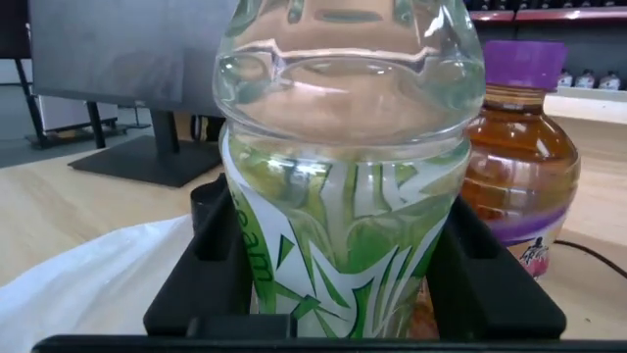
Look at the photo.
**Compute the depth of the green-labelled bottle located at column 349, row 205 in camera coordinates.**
69 mm

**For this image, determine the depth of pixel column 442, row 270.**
88 mm

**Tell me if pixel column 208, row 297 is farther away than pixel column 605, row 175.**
no

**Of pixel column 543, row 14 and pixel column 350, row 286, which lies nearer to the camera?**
pixel column 350, row 286

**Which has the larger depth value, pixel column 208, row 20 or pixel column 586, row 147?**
pixel column 208, row 20

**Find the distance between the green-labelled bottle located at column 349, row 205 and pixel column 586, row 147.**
409 mm

